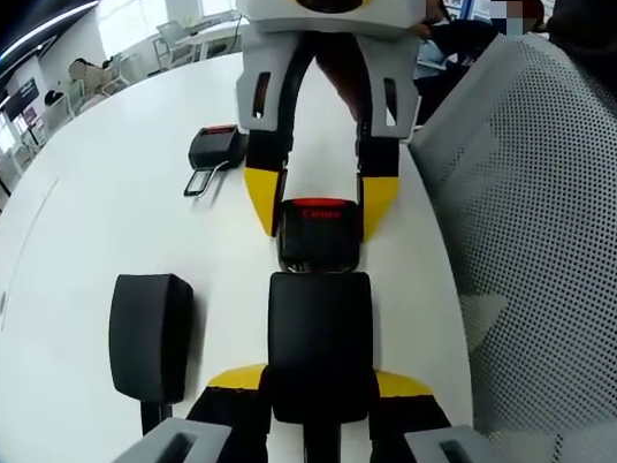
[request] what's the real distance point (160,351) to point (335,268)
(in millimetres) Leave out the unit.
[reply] 113
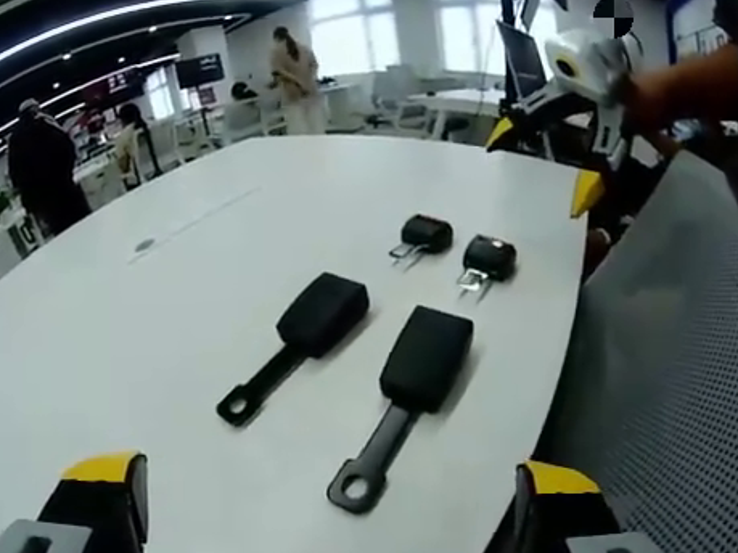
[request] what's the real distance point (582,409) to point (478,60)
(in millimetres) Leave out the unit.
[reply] 4522
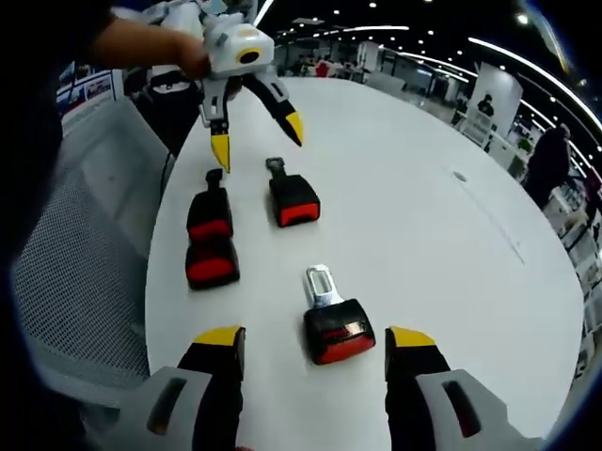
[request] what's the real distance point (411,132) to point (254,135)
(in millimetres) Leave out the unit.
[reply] 491
